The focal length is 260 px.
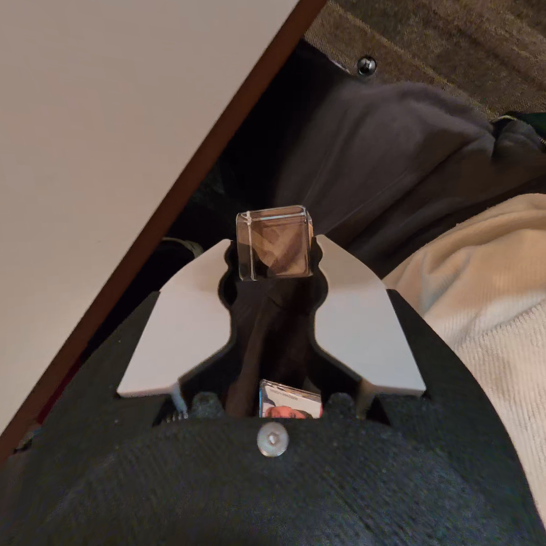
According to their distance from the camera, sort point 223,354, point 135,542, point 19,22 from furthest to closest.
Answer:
point 19,22 → point 223,354 → point 135,542

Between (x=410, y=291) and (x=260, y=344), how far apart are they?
14.0 centimetres

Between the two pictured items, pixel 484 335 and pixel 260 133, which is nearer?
pixel 484 335

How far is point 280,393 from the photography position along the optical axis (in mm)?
240

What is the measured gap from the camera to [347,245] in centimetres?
24.1

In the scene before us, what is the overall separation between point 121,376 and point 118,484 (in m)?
0.026

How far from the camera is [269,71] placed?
0.570 feet

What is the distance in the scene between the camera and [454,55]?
2.497ft

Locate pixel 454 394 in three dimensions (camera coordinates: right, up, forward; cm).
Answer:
(4.2, -2.8, 6.2)

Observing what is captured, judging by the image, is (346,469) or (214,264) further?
(214,264)

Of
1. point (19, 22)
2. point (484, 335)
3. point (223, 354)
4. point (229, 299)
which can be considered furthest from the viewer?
point (19, 22)

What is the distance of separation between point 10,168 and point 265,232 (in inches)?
8.02

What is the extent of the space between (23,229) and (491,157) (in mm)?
373

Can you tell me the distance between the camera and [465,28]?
0.749 metres

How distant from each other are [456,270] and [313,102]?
0.198 m

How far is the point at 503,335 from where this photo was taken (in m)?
0.142

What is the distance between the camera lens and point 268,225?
0.135 meters

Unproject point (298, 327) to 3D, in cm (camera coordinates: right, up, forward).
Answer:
(2.4, -5.1, 25.5)

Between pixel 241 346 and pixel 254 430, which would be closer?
pixel 254 430

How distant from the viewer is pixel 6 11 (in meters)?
0.180

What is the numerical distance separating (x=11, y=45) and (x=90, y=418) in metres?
0.273

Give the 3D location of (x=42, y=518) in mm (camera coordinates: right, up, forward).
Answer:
(-38, -41, 46)

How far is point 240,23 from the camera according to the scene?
0.162m
